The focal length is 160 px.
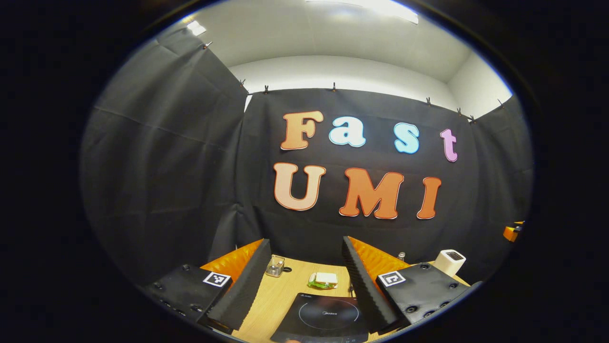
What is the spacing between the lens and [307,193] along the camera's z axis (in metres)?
0.86

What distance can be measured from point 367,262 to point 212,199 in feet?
2.90

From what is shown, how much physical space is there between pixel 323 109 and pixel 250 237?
1.10 m

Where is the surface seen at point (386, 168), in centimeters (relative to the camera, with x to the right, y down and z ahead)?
(45.2, -2.5, 75.6)

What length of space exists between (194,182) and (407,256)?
129.4 centimetres

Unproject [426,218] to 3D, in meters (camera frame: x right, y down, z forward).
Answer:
(0.726, 0.311, 0.650)

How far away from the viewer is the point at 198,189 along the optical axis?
0.64 meters

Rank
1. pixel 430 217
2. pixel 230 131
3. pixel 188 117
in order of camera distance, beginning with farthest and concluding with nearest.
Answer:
1. pixel 230 131
2. pixel 430 217
3. pixel 188 117

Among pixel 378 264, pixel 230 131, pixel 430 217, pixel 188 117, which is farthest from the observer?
pixel 230 131

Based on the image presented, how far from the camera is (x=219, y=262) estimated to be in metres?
0.09

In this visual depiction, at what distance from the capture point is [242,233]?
0.94 metres

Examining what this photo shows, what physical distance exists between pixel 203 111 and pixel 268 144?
482mm

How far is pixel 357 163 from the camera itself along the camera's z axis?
803 millimetres

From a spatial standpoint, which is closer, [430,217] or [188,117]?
[188,117]

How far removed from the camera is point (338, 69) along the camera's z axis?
99.2cm

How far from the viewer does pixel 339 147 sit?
2.767ft

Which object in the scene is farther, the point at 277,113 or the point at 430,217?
the point at 277,113

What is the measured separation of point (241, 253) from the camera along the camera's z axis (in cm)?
10.7

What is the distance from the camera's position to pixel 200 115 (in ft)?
1.93

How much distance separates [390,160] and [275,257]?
873 millimetres

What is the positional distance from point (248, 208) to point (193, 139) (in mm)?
609

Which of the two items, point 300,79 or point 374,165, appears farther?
point 300,79

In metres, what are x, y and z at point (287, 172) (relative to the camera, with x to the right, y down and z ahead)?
(-0.103, -0.004, 0.907)
